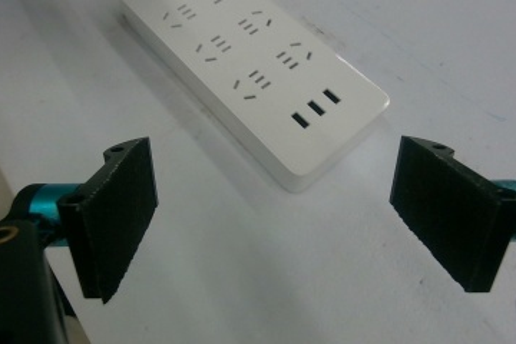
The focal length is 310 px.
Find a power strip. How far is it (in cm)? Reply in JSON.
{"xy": [294, 102], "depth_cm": 19.6}
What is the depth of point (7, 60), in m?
0.254
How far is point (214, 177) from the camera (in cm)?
21.1
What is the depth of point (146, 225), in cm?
10.3
